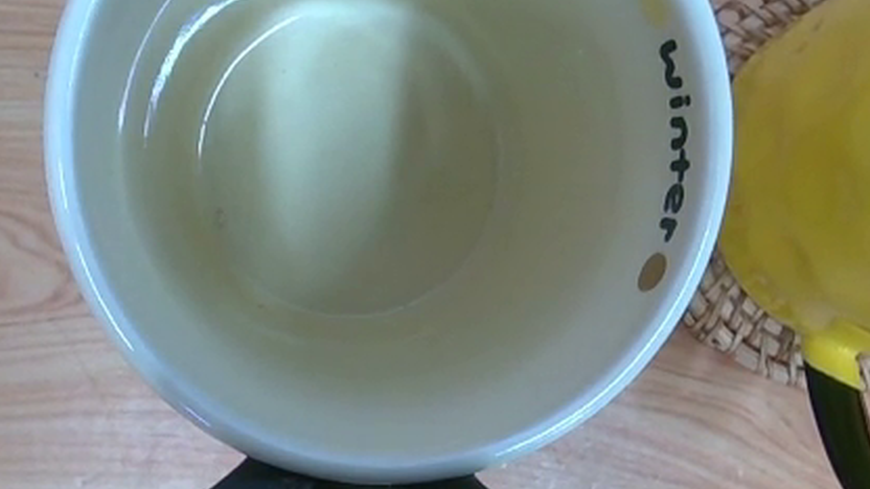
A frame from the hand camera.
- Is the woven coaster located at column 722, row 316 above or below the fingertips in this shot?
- above
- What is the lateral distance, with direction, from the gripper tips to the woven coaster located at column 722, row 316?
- right by 8.7 centimetres
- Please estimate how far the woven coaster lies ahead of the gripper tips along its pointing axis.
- 5.2 centimetres
